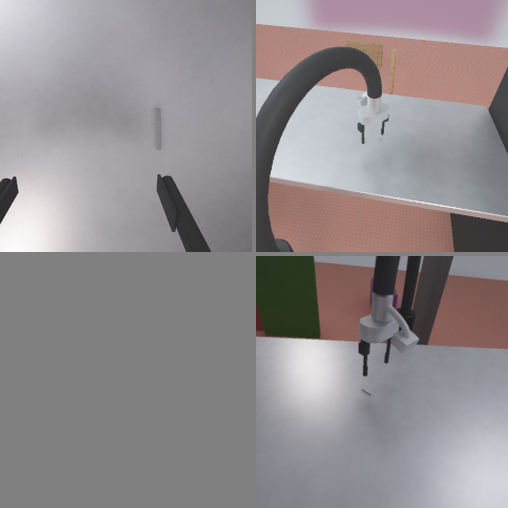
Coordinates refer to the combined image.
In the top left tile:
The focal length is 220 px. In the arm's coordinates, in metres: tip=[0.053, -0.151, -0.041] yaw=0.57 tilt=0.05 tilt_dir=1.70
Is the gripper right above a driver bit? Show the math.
Driver bit: pixel (158, 128)
Spot straight below the gripper: (89, 151)
Gap right in the image ≈ 0.048 m
Gap up in the image ≈ 0.017 m
Image right, in the arm's axes = (cos(yaw), sin(yaw)) = (cos(0.57), sin(0.57)) = (0.842, 0.540)
Image up, in the arm's axes = (-sin(yaw), cos(yaw)) = (-0.540, 0.842)
Move = gap right * image right + gap up * image up = 0.048 * (0.842, 0.540) + 0.017 * (-0.540, 0.842) = (0.031, 0.040) m
Target = tip + move = (0.053, -0.151) + (0.031, 0.040) = (0.084, -0.111) m
Distance to move = sqrt(0.031^2 + 0.040^2) = 0.051 m
Lined up (within 0.02 m)? 0.051 >= 0.02, so no
